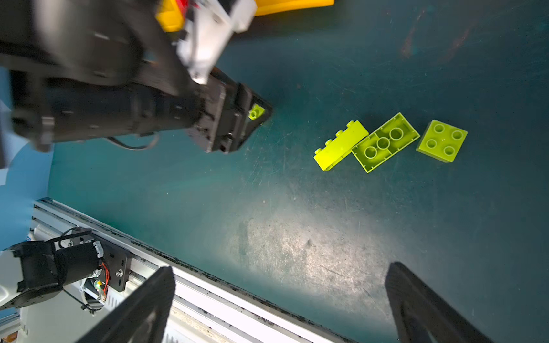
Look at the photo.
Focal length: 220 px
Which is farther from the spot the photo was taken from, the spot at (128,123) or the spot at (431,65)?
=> The spot at (431,65).
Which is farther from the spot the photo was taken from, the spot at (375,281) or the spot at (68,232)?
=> The spot at (68,232).
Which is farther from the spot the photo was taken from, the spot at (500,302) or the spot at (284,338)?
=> The spot at (284,338).
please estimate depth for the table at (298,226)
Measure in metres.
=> 0.300 m.
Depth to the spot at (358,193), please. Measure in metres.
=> 0.273 m.
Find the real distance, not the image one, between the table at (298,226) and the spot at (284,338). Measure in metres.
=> 0.140 m.
